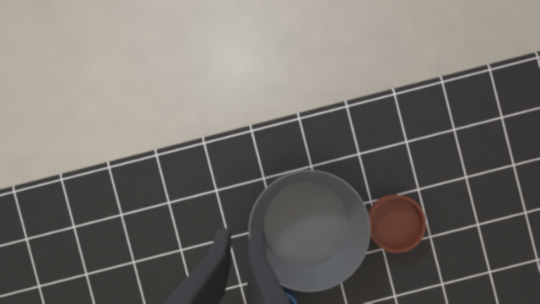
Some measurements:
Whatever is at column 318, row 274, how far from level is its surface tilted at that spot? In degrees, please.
63 deg
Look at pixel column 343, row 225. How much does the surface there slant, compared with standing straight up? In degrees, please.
88 deg
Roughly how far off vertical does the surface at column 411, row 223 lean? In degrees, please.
90 deg
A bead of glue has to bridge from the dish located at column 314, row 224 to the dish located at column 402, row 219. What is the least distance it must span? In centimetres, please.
1.4 centimetres
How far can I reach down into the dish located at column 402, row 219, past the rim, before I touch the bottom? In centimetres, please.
0.9 centimetres
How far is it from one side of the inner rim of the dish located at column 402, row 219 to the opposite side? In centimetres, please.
5.8 centimetres
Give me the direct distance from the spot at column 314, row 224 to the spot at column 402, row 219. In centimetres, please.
10.1 centimetres
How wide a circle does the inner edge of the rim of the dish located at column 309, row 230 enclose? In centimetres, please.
12.4 centimetres
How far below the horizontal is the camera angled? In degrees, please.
89 deg
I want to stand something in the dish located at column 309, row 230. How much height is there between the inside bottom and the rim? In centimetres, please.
3.0 centimetres
